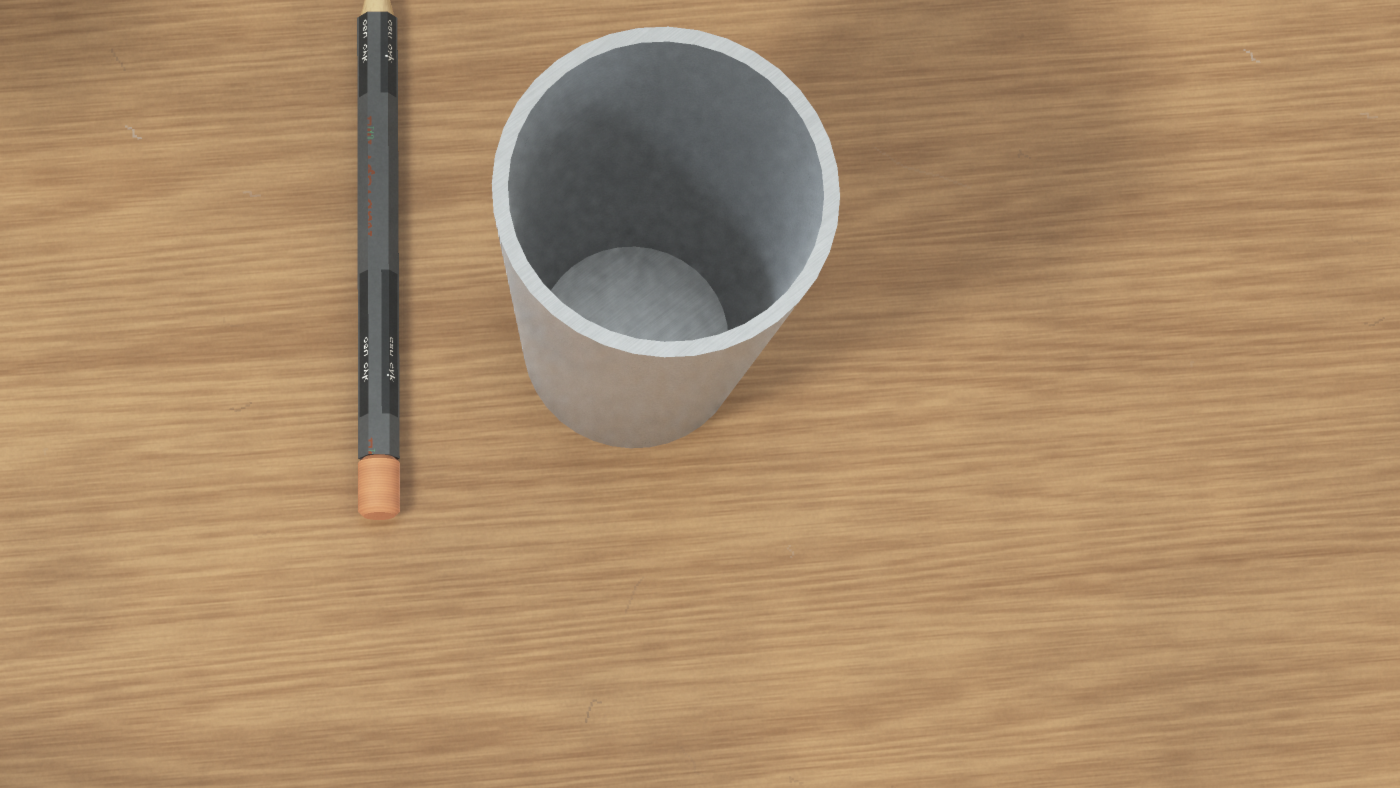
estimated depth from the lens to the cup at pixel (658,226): 89.2 cm
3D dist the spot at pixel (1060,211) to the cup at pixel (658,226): 8.9 cm
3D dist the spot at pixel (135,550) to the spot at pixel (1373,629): 25.6 cm
